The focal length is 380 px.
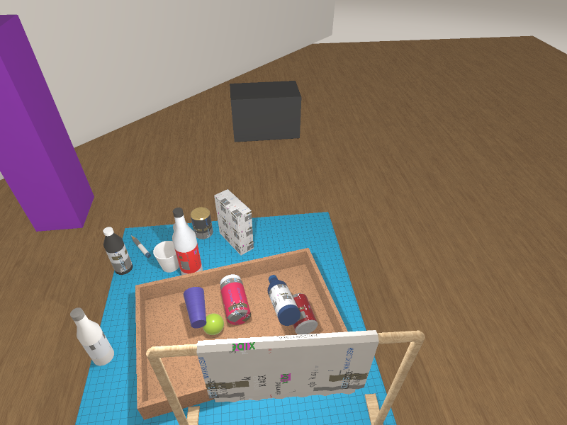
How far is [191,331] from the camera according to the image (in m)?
1.206

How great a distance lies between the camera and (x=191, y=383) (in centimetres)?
108.6

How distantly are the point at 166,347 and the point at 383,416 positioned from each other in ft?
1.932

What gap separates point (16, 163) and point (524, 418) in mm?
2807

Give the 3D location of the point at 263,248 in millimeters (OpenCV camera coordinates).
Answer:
(-78, 141, 1474)

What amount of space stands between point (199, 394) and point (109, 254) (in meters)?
0.581

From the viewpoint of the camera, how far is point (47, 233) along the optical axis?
2446 mm

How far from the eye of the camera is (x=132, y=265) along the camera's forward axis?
55.46 inches

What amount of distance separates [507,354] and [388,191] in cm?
129.8

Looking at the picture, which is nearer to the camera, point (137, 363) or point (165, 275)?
point (137, 363)

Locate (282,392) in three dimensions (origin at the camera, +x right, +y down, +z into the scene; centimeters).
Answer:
(-0.2, 37.0, 78.6)

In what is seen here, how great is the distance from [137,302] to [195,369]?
28.2 centimetres

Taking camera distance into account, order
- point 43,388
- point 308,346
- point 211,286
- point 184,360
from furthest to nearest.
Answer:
point 43,388, point 211,286, point 184,360, point 308,346

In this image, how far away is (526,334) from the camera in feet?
6.375

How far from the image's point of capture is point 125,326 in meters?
1.222

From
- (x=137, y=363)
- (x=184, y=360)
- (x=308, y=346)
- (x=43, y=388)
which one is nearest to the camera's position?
(x=308, y=346)

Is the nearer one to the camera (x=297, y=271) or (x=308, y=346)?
(x=308, y=346)

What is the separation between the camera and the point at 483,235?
8.093ft

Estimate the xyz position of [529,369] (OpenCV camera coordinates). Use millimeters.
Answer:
(1166, 743, 1808)

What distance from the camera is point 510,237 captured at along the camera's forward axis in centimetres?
245.5

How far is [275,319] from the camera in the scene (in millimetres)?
1241

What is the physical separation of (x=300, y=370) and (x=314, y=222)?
89.7cm

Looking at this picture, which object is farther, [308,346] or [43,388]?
[43,388]
